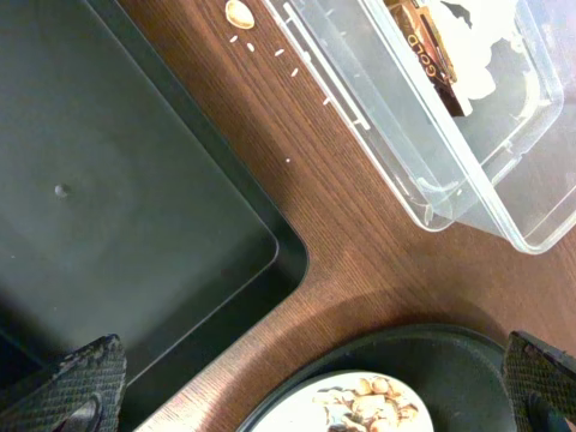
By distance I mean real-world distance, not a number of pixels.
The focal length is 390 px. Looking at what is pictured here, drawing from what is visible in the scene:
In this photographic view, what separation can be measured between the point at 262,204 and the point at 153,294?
9.6 centimetres

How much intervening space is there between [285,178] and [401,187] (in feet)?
0.32

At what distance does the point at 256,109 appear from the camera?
27.3 cm

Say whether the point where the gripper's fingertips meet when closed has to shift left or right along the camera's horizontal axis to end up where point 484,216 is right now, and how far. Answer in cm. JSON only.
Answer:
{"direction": "right", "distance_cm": 11.7}

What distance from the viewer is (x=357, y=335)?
32.3 cm

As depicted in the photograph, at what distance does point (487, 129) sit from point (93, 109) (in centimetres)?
30.3

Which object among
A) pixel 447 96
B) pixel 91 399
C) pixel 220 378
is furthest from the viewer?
pixel 220 378

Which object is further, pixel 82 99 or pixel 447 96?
pixel 447 96

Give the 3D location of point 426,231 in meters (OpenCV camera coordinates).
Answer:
(0.120, 0.013, 0.329)

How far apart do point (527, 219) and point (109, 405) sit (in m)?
0.25

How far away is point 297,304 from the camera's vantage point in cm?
30.4

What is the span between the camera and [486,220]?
0.779 ft

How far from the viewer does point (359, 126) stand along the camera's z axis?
29.2 cm

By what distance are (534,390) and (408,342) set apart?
27.2 centimetres

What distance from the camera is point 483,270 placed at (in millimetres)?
353

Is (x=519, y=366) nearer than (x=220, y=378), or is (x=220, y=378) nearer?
(x=519, y=366)

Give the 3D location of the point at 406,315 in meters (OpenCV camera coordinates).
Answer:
(0.104, 0.087, 0.335)

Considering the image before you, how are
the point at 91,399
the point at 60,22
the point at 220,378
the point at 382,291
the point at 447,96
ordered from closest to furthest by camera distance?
the point at 91,399
the point at 60,22
the point at 447,96
the point at 220,378
the point at 382,291

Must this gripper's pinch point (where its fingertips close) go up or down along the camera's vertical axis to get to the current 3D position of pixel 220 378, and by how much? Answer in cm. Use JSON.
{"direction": "down", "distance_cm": 8.8}

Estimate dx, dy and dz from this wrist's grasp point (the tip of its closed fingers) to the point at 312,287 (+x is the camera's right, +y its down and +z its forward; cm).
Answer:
(1.3, 2.2, 21.1)

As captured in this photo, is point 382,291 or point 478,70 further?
point 382,291

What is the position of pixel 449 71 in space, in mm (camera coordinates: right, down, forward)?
(112, -100, 261)

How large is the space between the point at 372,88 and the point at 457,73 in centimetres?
6.1

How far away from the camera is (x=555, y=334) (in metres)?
0.40

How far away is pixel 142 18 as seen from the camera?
0.25m

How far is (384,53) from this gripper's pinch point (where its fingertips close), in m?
0.19

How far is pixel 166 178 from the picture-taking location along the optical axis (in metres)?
0.26
